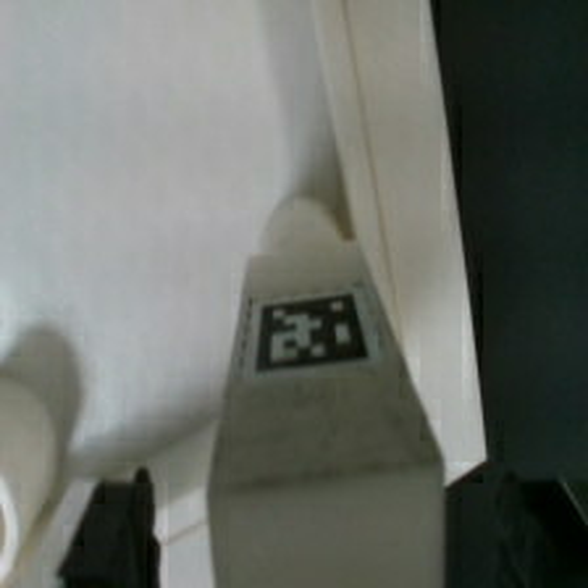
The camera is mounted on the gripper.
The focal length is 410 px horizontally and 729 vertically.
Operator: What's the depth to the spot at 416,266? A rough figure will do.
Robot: Approximately 12 cm.
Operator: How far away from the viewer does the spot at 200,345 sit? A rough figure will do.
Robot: Around 15 cm.
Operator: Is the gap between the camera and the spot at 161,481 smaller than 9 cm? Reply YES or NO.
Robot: NO
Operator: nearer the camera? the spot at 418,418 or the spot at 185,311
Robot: Going with the spot at 418,418.
